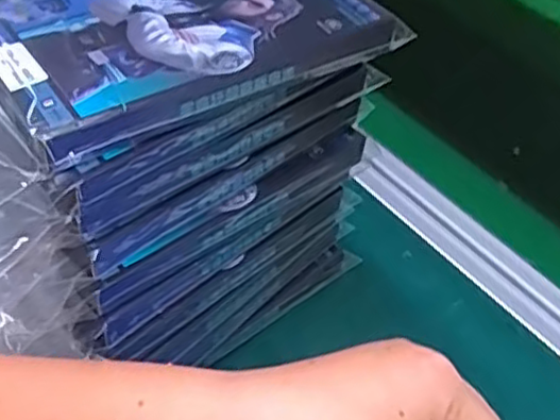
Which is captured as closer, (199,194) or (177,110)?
(177,110)

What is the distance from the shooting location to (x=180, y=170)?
0.305m

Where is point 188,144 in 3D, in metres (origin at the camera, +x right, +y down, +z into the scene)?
(-0.037, -0.027, 0.299)

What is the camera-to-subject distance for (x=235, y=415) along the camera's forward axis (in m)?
0.235

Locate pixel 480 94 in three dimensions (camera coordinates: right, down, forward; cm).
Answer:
(19.3, -11.1, 74.2)

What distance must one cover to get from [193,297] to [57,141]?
112 millimetres

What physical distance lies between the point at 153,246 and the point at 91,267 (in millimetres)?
32

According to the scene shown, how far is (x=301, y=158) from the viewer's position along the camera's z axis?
362 millimetres

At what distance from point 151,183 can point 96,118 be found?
0.132 feet

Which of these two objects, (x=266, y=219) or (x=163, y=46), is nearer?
(x=163, y=46)

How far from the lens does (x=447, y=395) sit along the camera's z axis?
0.830ft

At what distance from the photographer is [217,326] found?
0.365m

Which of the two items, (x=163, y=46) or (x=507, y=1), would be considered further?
(x=507, y=1)

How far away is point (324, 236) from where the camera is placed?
419 mm

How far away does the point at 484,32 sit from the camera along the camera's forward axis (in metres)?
0.734

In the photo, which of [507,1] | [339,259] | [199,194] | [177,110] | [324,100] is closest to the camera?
[177,110]

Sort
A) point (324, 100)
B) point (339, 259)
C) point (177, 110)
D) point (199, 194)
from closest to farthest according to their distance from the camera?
point (177, 110) < point (199, 194) < point (324, 100) < point (339, 259)

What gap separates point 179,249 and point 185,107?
0.223 feet

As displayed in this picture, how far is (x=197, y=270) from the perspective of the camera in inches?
13.21

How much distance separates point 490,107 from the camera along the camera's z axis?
0.746m

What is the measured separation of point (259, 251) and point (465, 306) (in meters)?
0.147

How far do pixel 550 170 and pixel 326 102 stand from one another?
0.476 meters

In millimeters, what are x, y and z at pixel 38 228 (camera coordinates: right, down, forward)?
(-92, 7, 276)
